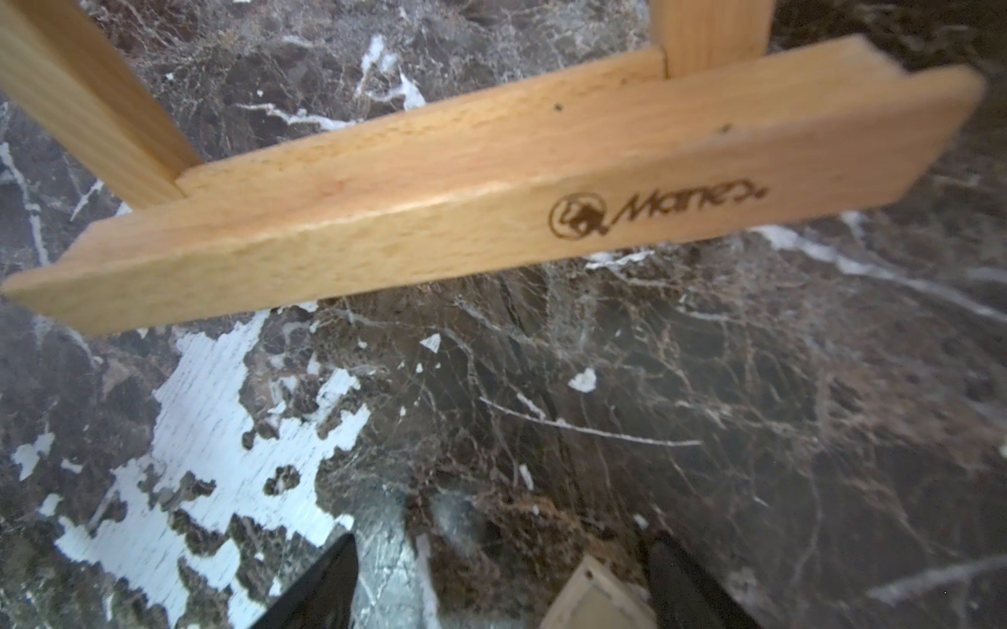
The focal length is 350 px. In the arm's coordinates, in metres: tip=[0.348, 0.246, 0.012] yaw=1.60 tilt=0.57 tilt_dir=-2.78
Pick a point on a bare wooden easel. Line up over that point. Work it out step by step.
Bare wooden easel: at (690, 138)
Spot straight below the gripper: (525, 496)
Error right in the image: about 0.033 m
Error up in the image: about 0.074 m
Image right, in the arm's axes = (cos(yaw), sin(yaw)) = (cos(1.60), sin(1.60)) = (-0.029, 1.000)
Image up, in the arm's axes = (-sin(yaw), cos(yaw)) = (-1.000, -0.029)
Move = error right * image right + error up * image up = 0.033 * (-0.029, 1.000) + 0.074 * (-1.000, -0.029) = (-0.075, 0.031) m
New position = tip + move = (0.348, 0.246) + (-0.075, 0.031) = (0.273, 0.277) m
Distance to move = sqrt((-0.075)^2 + 0.031^2) = 0.081 m
Lined up already (within 0.02 m)? 0.081 >= 0.02, so no
